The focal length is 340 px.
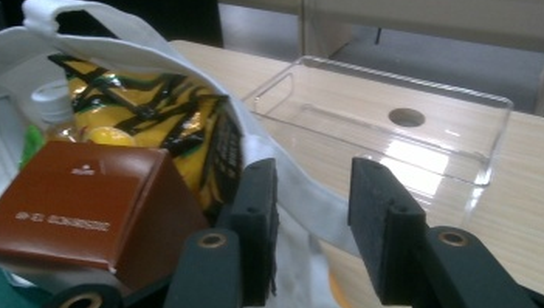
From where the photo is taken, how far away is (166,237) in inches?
5.09

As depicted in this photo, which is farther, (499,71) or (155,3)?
(499,71)

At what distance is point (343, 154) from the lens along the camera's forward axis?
1.367ft

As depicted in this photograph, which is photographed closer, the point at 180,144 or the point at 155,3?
the point at 180,144

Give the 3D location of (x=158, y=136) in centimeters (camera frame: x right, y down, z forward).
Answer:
(-6.2, -0.9, 18.6)

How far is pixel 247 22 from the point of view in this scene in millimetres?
2616

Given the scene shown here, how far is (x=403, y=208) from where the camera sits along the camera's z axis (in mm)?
73

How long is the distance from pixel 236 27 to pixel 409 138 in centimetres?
235.8

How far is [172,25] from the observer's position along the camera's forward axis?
1584 mm

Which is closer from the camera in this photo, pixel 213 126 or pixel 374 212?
pixel 374 212

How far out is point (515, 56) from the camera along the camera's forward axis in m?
1.941

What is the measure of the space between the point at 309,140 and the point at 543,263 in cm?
27.3

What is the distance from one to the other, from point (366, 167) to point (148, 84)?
157mm

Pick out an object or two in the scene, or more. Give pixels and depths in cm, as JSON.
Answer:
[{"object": "brown box", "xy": [87, 201], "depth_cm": 12.8}]

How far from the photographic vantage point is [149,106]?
0.649 ft

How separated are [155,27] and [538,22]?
1547 millimetres

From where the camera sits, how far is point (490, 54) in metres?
1.975

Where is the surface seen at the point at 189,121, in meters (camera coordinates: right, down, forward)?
(-0.044, -0.017, 0.184)
